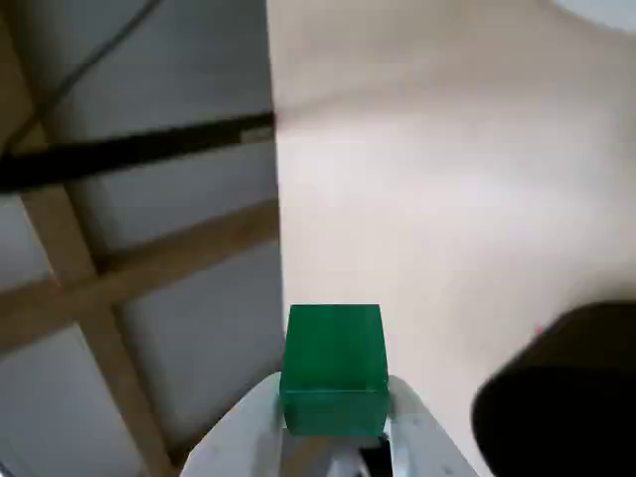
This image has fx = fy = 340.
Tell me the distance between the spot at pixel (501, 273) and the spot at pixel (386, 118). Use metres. 0.139 metres
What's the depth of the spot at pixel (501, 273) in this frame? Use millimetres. 242 millimetres
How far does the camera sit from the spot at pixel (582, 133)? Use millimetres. 182 millimetres
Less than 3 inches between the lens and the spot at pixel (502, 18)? no
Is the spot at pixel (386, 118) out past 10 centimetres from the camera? yes
